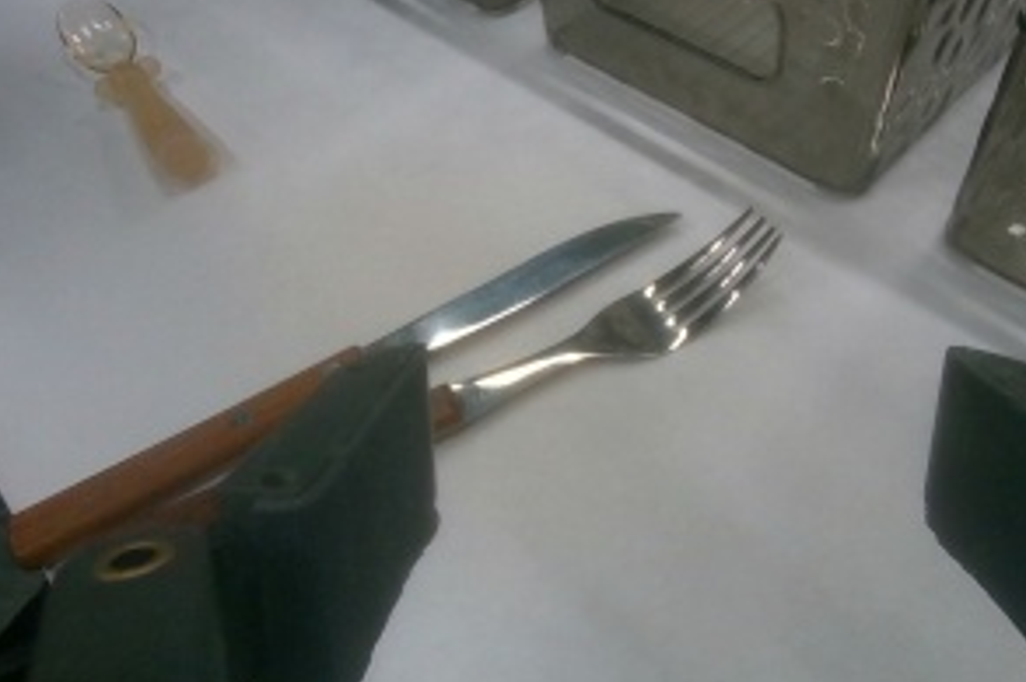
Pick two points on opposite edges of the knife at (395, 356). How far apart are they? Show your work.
Real span ~ 20.5 cm
Endpoints: (11, 549), (678, 216)
Span in pixels = sqrt((678 - 11)**2 + (549 - 216)**2) = 746 px
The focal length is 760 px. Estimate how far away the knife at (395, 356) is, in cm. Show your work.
Distance = focal length * real span / span in pixels = 760 * 20.5 / 746 = 20.9 cm
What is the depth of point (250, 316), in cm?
24.2
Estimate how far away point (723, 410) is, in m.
0.211
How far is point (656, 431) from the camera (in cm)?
20.8
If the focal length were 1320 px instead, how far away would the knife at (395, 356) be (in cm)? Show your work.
Distance = focal length * real span / span in pixels = 1320 * 20.5 / 746 = 36.3 cm
